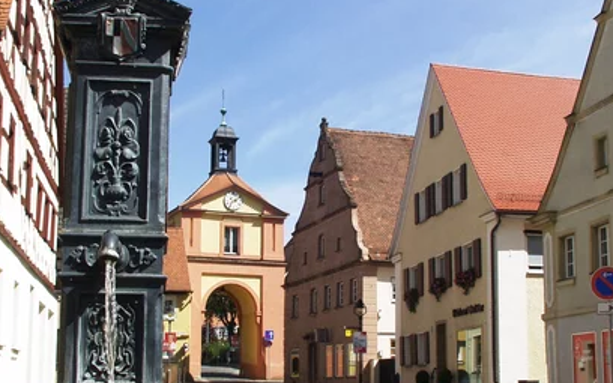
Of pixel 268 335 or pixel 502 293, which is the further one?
pixel 268 335

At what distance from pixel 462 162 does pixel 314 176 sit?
16614 millimetres

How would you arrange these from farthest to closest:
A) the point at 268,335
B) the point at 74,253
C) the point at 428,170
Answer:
the point at 268,335
the point at 428,170
the point at 74,253

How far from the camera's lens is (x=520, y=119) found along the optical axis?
113ft

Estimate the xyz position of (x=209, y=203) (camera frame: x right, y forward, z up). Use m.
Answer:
(-5.14, 58.77, -0.64)

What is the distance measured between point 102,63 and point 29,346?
15.9 m

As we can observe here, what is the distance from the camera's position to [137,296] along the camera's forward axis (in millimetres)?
8951

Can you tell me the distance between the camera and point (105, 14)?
9.26m

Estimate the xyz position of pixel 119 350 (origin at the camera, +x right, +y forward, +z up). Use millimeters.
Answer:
(-1499, 8900, -1276)

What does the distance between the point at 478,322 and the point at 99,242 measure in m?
23.8

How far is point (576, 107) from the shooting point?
25085 millimetres

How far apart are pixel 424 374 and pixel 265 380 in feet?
75.1

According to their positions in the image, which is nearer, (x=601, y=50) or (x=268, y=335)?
(x=601, y=50)

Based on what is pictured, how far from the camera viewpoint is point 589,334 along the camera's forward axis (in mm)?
23910

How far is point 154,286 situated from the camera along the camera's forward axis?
8942 mm

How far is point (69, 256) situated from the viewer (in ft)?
28.9

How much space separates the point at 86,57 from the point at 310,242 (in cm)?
4140

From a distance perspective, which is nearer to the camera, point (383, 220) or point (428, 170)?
point (428, 170)

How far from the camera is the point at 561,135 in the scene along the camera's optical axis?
3420 centimetres

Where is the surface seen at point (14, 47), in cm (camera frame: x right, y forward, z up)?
(-517, 1944, 255)

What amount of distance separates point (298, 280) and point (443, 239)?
18.6 meters

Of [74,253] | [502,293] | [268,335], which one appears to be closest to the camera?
[74,253]

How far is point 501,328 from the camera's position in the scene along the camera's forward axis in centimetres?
3028
